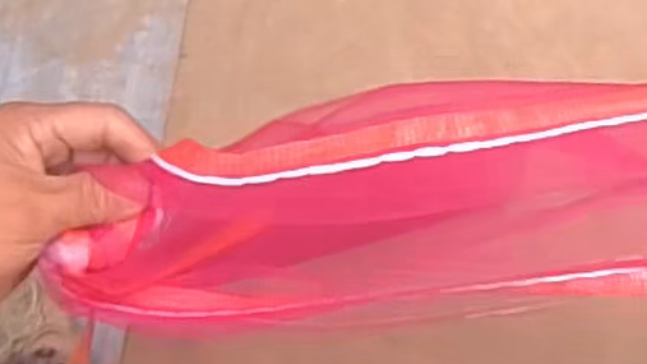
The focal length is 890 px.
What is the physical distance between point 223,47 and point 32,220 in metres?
0.756

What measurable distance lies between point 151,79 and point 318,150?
741 mm

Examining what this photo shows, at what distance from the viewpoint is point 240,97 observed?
3.428 feet

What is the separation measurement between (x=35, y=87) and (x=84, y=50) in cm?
7.8

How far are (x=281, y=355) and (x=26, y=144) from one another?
0.565m

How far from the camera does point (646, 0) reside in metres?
1.113

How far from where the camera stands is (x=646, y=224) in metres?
0.955

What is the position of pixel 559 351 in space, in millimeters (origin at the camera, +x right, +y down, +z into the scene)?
(236, 169, 921)

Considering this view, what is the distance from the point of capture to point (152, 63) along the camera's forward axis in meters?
1.055

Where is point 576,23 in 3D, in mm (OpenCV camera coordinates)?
(305, -193, 1085)

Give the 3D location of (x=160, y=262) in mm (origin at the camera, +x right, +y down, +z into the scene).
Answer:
(-72, 35, 390)

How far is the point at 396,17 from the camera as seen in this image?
3.608 ft

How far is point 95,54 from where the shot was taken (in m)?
1.061

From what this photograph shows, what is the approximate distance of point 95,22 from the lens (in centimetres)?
108.2

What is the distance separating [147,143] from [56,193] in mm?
43

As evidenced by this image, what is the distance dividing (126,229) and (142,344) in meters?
0.533

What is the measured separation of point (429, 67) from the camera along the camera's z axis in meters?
1.061

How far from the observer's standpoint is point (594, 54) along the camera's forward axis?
105.8 cm
